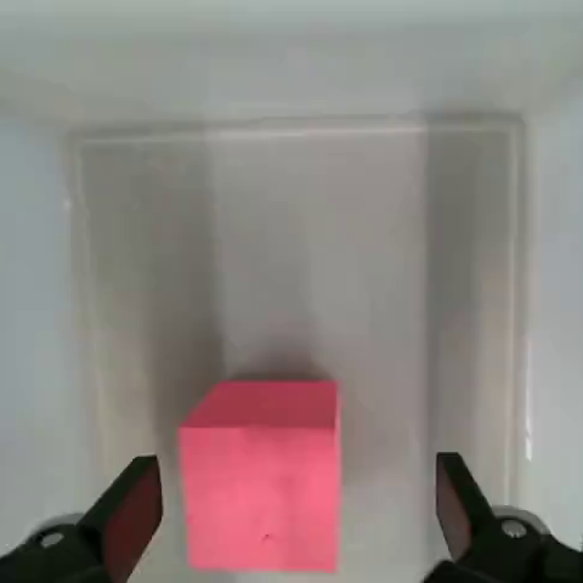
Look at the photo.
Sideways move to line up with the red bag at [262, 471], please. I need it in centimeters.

left by 1.5 cm

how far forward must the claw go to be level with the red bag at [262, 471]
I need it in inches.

0.6 in

